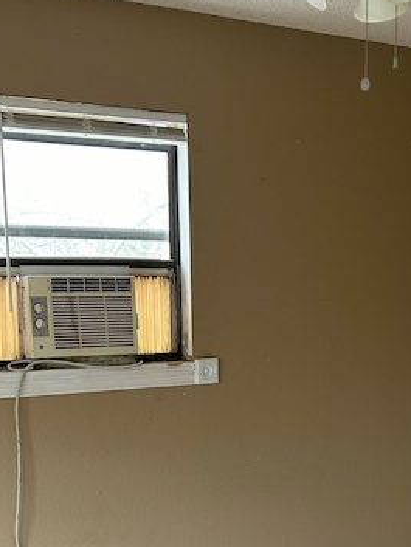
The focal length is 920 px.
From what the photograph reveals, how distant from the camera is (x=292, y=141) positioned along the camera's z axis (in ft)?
11.8

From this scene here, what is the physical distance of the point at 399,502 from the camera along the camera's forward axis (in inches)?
151

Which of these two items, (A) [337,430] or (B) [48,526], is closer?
(B) [48,526]

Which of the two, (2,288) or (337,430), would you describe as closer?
(2,288)

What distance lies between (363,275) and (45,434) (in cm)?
144

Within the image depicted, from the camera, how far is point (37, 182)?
3.19 meters

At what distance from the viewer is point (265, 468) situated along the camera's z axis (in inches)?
138

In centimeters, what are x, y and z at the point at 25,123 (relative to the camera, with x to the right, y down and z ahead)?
(-57, -46, 311)

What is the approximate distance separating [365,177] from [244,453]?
47.4 inches

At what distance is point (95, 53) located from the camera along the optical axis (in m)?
3.23

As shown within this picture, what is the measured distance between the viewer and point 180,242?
3409mm

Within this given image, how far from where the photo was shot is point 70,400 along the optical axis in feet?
10.3

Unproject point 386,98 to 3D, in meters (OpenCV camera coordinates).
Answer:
(0.73, -0.69, 3.81)

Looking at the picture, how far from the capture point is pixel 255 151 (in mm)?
3516

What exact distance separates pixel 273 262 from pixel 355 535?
47.0 inches

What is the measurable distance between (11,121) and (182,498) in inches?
55.5

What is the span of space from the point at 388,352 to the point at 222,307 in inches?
32.3

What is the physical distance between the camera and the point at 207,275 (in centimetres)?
340

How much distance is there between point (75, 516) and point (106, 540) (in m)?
0.15

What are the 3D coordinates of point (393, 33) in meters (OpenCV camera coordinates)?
(0.71, -0.90, 3.64)
